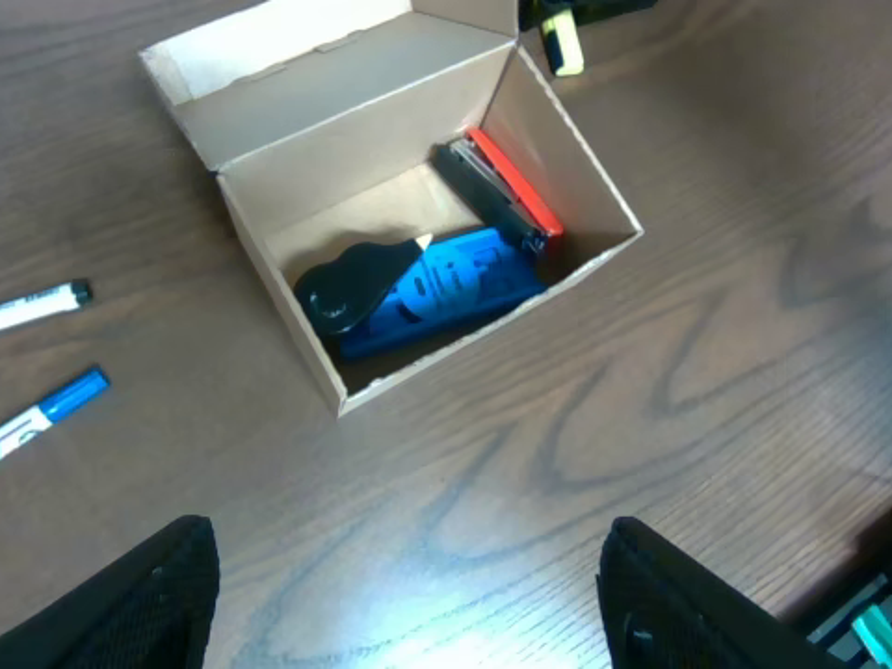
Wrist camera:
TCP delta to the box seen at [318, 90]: left: 5 centimeters; up: 5 centimeters; forward: 32 centimeters
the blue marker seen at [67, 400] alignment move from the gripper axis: left: 20 centimeters; down: 12 centimeters
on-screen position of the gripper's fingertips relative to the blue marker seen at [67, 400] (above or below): below
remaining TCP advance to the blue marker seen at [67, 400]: 23 centimeters
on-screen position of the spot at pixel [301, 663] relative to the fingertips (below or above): below
